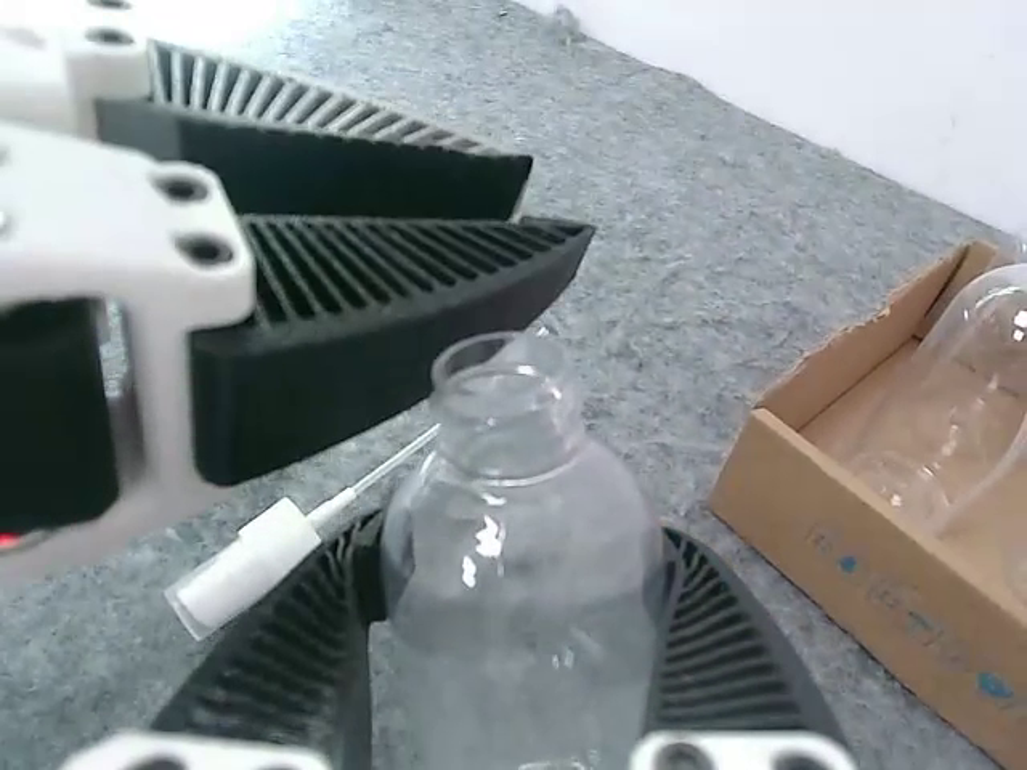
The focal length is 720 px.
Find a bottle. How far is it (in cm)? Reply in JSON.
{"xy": [522, 538], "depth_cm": 11.1}
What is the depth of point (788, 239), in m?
0.378
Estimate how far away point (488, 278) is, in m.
0.100
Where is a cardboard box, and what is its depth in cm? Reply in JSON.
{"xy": [928, 602], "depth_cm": 19.7}
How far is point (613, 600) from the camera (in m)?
0.112
